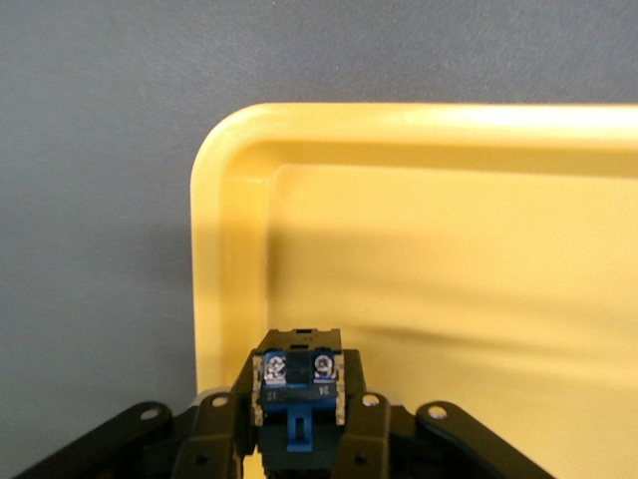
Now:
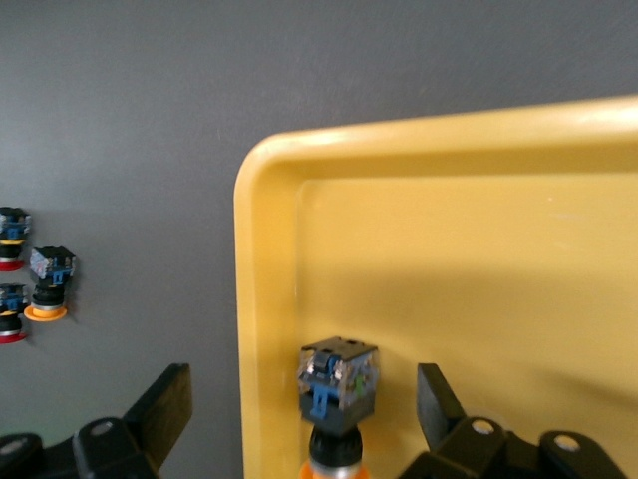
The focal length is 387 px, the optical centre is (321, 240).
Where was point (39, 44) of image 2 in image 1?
out of view
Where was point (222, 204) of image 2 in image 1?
[149, 186]
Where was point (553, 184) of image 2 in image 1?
[579, 184]
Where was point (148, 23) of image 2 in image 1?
out of view
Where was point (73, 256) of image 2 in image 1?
out of view
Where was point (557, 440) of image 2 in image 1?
on the gripper
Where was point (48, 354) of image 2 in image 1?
out of view
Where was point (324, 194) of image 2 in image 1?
[307, 181]
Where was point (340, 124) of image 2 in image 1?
[330, 95]
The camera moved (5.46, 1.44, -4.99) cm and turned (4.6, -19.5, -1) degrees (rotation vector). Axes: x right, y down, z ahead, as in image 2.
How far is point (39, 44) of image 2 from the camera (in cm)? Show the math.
In image 1: out of view, so can't triangulate
Estimated depth ≈ 42.4 cm
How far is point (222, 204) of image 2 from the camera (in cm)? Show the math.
In image 1: (149, 186)
Lens distortion: small
Without the rotation = (149, 186) rotated by (-4.6, 19.5, 1) degrees = (292, 219)
Disparity in x = 292 - 222 = 70 px
Pixels from centre = 292 - 321 = -29 px
Depth = (focal length * move right - pixels from centre * move ahead) / disparity = (387 * 5.46 - (-29) * (-4.99)) / 70 = (2113.02 - 144.71) / 70 = 1968.31 / 70 = 28.1 cm
